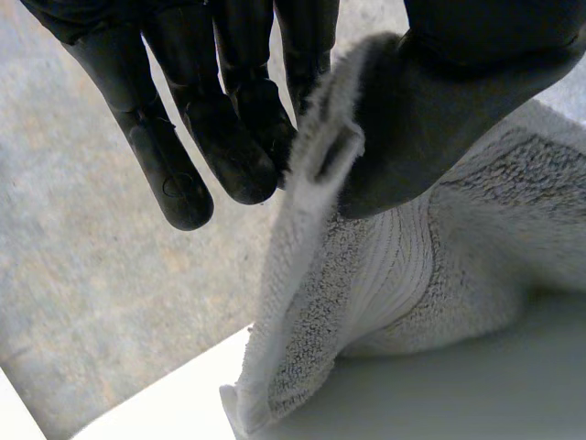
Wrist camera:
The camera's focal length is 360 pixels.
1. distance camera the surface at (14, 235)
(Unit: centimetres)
Approximately 49.2cm.
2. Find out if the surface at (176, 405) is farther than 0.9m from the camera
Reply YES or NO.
NO
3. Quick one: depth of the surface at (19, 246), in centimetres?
Its depth is about 49.4cm.
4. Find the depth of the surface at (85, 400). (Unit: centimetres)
It's about 51.5cm away.
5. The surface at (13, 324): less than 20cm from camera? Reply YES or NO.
NO
